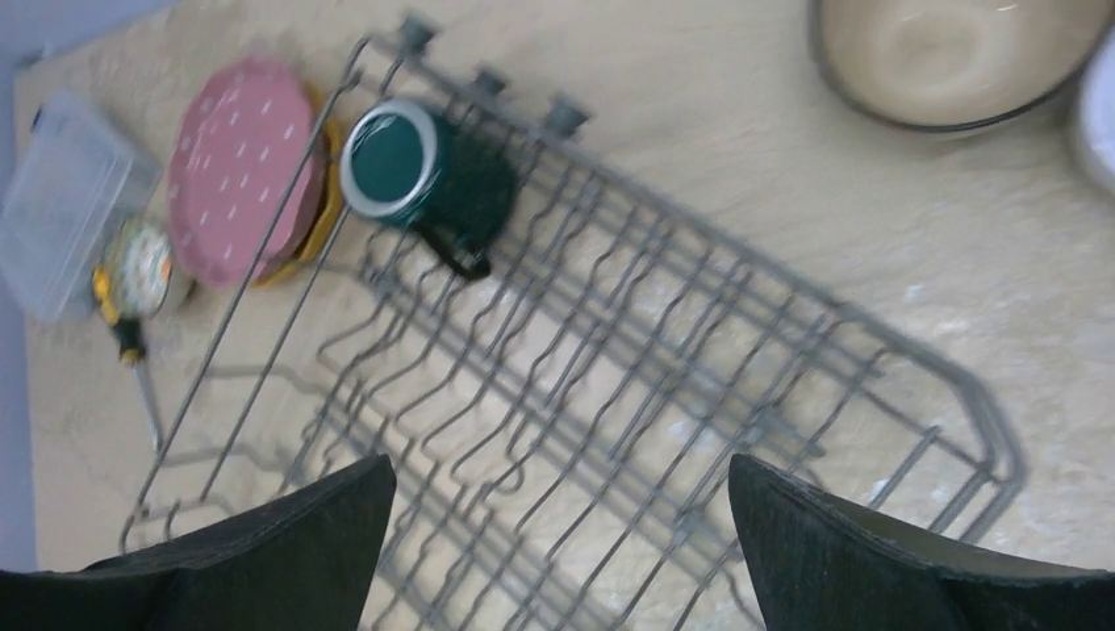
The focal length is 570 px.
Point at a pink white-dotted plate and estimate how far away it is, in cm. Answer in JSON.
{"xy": [245, 130], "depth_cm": 48.9}
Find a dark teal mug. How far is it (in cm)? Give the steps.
Pixel: (427, 178)
Endpoints: (352, 133), (504, 227)
Size in pixels = √((504 - 352)² + (227 - 133)²) = 179 px
Actual size ≈ 11.5 cm
Depth = focal length · actual size / size in pixels = 570 · 11.5 / 179 = 36.6 cm
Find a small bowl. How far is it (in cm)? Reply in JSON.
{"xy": [942, 66], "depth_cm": 31.6}
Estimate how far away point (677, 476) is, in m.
0.374
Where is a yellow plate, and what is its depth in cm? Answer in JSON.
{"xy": [308, 253], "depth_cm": 47.0}
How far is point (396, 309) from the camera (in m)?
0.458
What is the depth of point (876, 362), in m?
0.328
